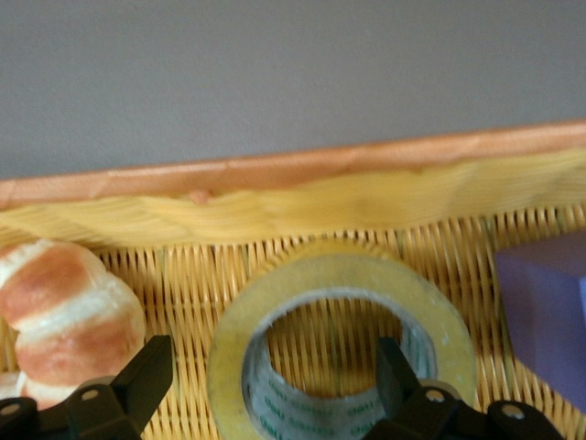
the spot at (128, 238)/the brown-and-white striped bread roll at pixel (64, 312) farther from lens: the spot at (128, 238)
camera range to the spot at (521, 214): 0.181 meters
camera-to-spot at (83, 324) distance: 0.164 meters
